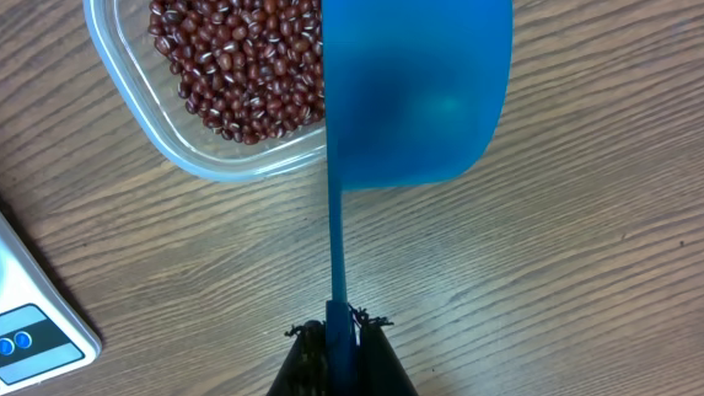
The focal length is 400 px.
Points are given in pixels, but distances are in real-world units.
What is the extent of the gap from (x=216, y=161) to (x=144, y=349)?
20.0 cm

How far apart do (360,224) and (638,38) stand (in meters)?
0.204

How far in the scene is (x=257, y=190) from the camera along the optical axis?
10.35 inches

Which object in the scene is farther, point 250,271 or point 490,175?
point 250,271

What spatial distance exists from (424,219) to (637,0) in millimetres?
179

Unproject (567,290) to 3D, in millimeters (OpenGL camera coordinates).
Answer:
(159, -68, -291)

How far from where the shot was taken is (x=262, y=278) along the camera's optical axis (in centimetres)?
28.4

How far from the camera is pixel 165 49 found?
19.0 centimetres

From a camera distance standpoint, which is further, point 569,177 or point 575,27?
point 569,177

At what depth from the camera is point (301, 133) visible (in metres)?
0.210

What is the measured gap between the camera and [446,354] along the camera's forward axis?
1.010 feet

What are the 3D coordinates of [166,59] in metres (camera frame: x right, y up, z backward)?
(-0.091, 0.068, -0.195)

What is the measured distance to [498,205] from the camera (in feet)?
0.882

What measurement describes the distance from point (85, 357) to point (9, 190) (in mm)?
127

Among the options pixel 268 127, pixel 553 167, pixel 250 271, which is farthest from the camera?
pixel 250 271

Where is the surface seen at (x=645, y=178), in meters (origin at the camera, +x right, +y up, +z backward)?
(0.197, 0.013, -0.264)

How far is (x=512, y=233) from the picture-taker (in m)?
0.275

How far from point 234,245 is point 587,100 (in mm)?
249

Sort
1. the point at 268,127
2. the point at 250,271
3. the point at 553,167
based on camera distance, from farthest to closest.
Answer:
the point at 250,271 > the point at 553,167 > the point at 268,127

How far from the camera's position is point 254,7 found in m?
0.183

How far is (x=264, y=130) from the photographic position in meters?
0.208

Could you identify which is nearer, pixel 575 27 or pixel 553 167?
pixel 575 27

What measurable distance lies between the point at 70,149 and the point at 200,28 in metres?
0.134
